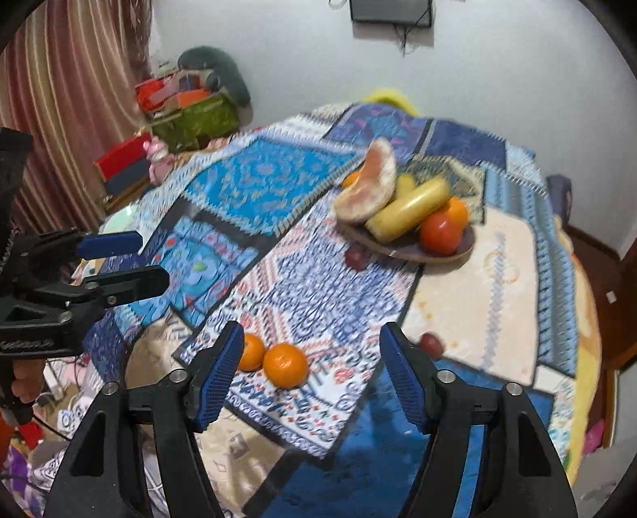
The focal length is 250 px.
- Measure how far the point at [435, 201] and the point at [181, 79] are from each other. [inches]
= 64.4
- distance from camera to the point at [284, 56], in inches?
= 43.6
- Give the depth of the point at [142, 211] relative to the camera. [inches]
= 15.5
- Q: distance between the point at [284, 56] and the point at [451, 217], in inches?
= 57.4
- How far away does the point at [299, 61] sit from the point where this was shot, in inches?
= 43.8
